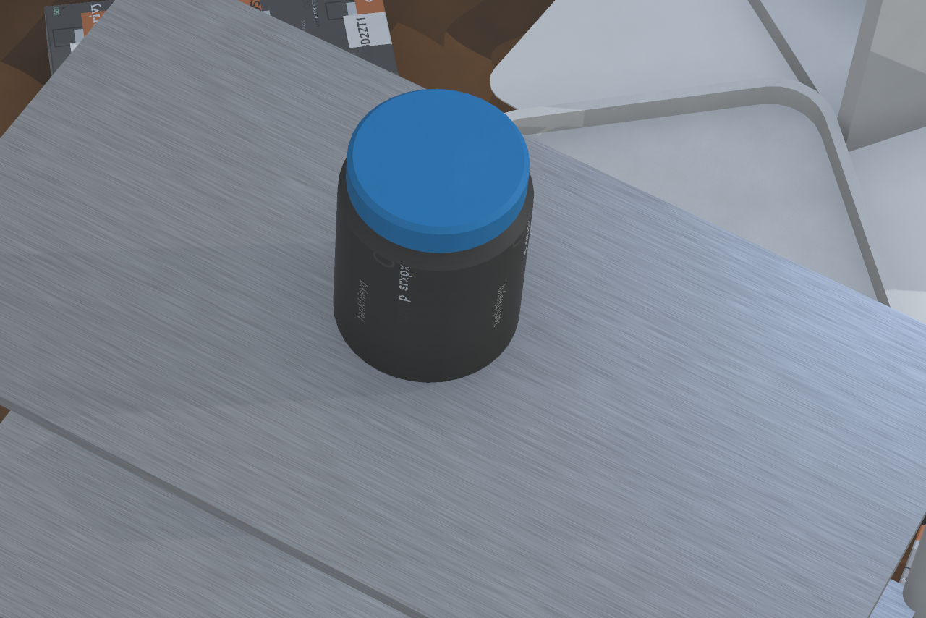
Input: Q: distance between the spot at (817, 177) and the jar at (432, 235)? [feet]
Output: 2.1
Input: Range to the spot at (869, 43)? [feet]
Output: 5.3
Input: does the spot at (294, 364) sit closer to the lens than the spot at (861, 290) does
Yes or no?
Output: Yes.
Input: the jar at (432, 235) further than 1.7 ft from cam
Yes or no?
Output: Yes.
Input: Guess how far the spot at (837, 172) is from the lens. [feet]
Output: 5.5
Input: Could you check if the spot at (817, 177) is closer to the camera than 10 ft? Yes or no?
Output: Yes.
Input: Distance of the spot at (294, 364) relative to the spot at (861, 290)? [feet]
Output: 1.8
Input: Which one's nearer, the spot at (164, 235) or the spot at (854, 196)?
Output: spot at (164, 235)
